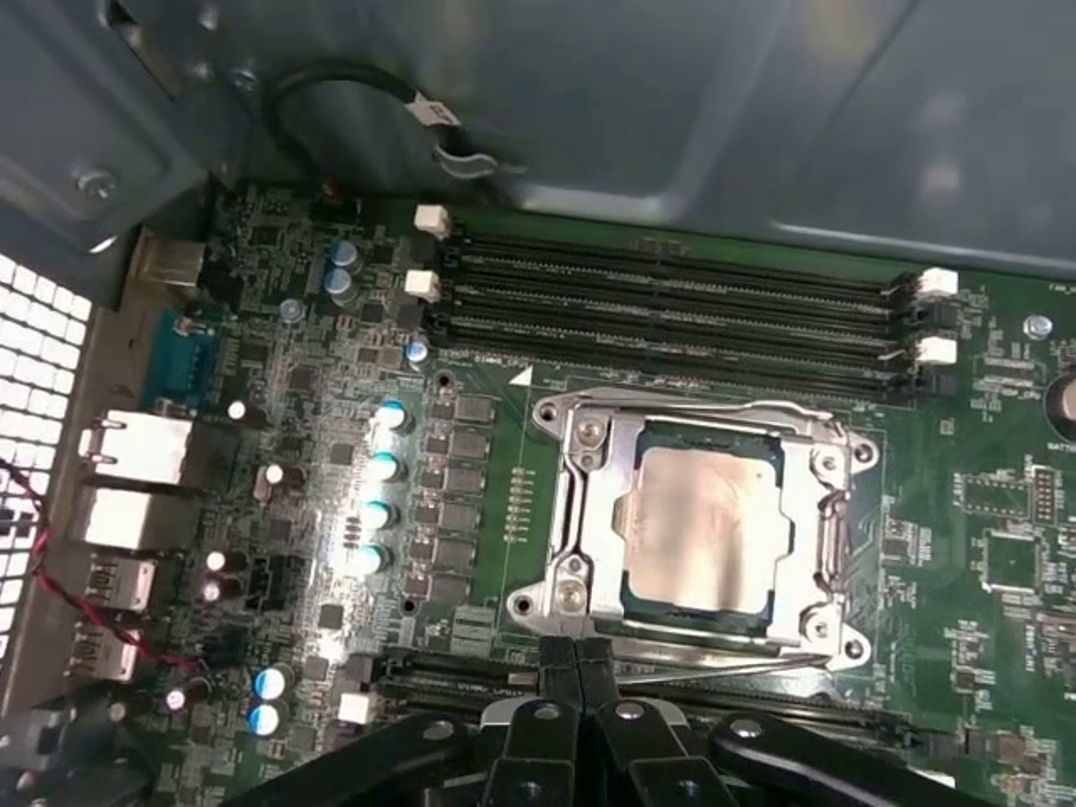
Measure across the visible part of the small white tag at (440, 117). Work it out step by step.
True span ≈ 1.3 cm
Edge pixels: (409, 104), (459, 125)
Apparent span = √((459 − 409)² + (125 − 104)²) = 54 px
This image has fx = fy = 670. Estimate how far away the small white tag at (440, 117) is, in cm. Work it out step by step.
Depth = focal length × true span ÷ apparent span = 670 × 1.3 ÷ 54 = 16.1 cm
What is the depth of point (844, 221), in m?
0.194
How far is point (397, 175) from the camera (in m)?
0.200
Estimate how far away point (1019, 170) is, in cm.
15.9
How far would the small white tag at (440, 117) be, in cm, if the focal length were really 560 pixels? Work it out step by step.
Depth = focal length × true span ÷ apparent span = 560 × 1.3 ÷ 54 = 13.5 cm
